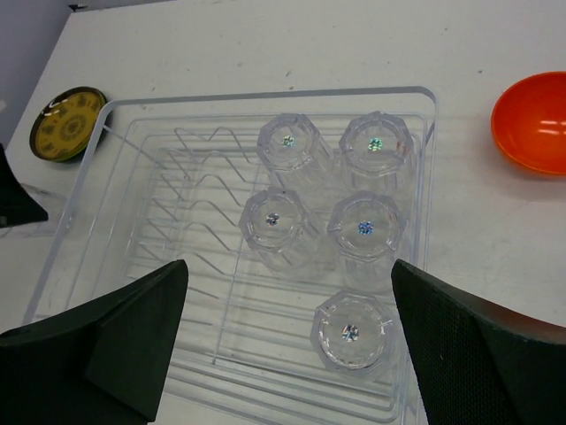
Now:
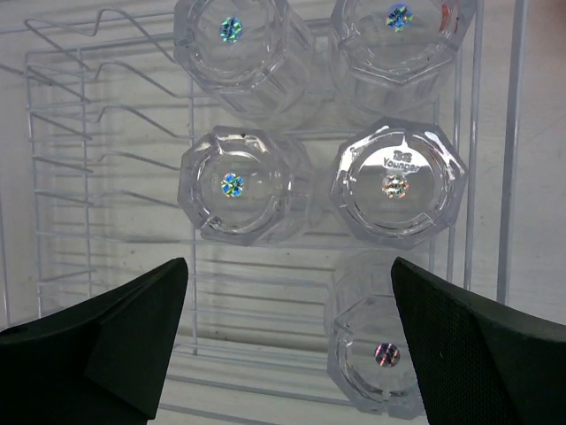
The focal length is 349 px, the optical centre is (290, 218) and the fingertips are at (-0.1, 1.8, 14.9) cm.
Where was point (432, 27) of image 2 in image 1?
[391, 150]
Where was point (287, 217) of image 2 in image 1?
[301, 241]
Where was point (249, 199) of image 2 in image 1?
[280, 229]
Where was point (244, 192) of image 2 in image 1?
[278, 224]
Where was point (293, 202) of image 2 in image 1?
[305, 231]
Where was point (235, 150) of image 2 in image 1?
[277, 200]
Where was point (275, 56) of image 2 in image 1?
[308, 154]
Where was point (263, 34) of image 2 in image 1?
[304, 144]
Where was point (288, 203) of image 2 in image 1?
[303, 231]
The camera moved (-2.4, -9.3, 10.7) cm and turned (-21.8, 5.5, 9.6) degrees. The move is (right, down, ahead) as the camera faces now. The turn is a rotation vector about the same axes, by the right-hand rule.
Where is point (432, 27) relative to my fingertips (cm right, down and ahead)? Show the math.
Same point in image 1: (391, 150)
Lens distortion: small
Without the rotation = (391, 150) rotated by (21.8, -5.5, -9.6) degrees = (343, -20)
Disparity in x = 343 − 432 = -89 px
Pixels from centre = 343 − 290 = 53 px
Depth = (focal length × move right − pixels from centre × move ahead) ÷ disparity = (349 × (-2.4) − 53 × 10.7) ÷ (-89) = (-837.6 − 567.1) ÷ (-89) = -1404.7 ÷ (-89) = 15.8 cm
Right of the camera ≈ 6.5 cm
Down from the camera ≈ -8.8 cm
From the fingertips = (right, down, depth) − fingertips = (6.5, -8.8, 15.8) − (-0.1, 1.8, 14.9) = (6.6, -10.6, 0.9) cm
Between the fingers? no
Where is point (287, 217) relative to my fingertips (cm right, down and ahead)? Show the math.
Same point in image 1: (301, 241)
Lens distortion: small
Without the rotation = (301, 241) rotated by (21.8, -5.5, -9.6) degrees = (259, 106)
Disparity in y = 106 − 217 = -111 px
Pixels from centre = 106 − 218 = -112 px
Depth = (focal length × move down − pixels from centre × move ahead) ÷ disparity = (349 × (-9.3) − (-112) × 10.7) ÷ (-111) = (-3245.7 − (-1198.4)) ÷ (-111) = -2047.3 ÷ (-111) = 18.4 cm
Right of the camera = (x − centre x) × depth ÷ focal length = (287 − 290) × 18.4 ÷ 349 = -0.2 cm
Down from the camera = (y − centre y) × depth ÷ focal length = (217 − 218) × 18.4 ÷ 349 = -0.1 cm
From the fingertips = (right, down, depth) − fingertips = (-0.2, -0.1, 18.4) − (-0.1, 1.8, 14.9) = (-0.1, -1.9, 3.5) cm
Between the fingers? no
